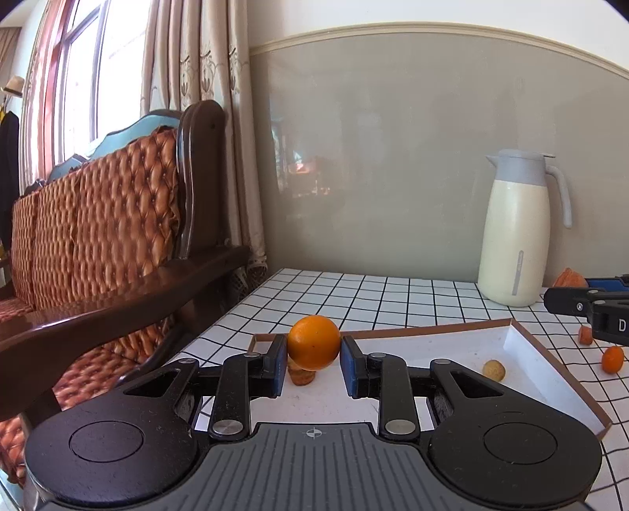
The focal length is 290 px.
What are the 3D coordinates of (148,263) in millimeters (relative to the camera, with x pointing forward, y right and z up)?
(556, -352, 16)

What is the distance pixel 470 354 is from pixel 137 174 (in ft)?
2.417

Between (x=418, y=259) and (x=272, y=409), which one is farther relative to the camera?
(x=418, y=259)

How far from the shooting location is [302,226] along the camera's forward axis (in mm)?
696

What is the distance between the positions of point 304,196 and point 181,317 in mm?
384

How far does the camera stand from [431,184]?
1.867 feet

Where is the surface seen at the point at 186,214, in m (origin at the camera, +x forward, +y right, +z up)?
(0.558, -0.262, 0.118)

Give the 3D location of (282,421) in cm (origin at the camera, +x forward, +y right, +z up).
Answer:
(26.3, -3.2, -14.7)

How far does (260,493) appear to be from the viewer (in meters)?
0.041

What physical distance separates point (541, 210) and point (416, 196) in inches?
10.68

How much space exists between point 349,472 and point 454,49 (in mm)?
716

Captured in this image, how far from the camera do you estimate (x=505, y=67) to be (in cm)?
41.6

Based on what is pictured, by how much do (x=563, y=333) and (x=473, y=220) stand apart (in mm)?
309

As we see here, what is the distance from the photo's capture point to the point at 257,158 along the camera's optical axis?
2.217 feet

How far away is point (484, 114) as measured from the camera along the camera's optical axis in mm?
478

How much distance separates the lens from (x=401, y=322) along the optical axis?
1.453 feet

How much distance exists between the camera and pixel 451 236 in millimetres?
587

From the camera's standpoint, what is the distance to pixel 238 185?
66.2 cm

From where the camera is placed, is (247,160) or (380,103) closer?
(380,103)

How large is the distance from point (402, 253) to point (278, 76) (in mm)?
514

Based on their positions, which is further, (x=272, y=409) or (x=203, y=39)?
(x=203, y=39)
